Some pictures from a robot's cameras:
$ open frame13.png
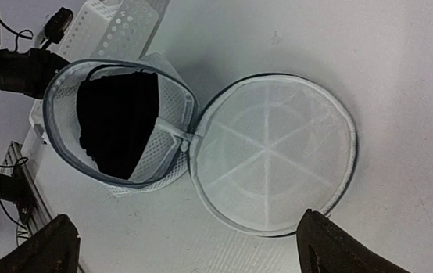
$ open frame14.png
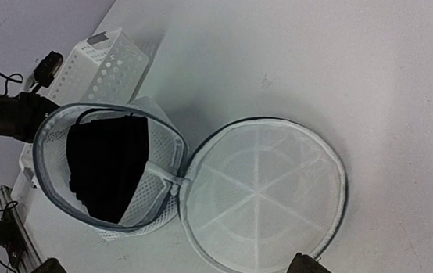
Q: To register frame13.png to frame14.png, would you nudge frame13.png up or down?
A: down
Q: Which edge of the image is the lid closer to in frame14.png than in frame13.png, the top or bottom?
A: bottom
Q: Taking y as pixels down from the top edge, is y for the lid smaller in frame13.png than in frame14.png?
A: yes
